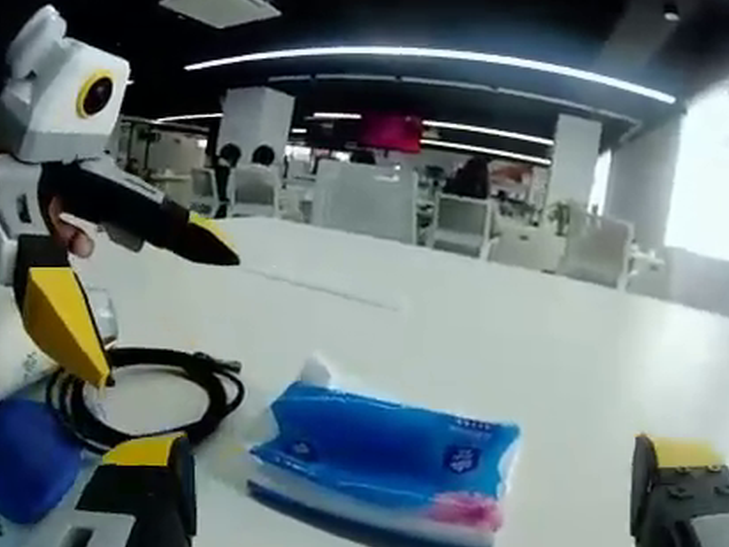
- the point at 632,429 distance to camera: 25.9 cm
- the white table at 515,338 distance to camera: 46.7 cm
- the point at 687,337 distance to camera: 53.8 cm
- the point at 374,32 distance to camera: 356.2 cm
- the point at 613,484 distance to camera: 19.4 cm
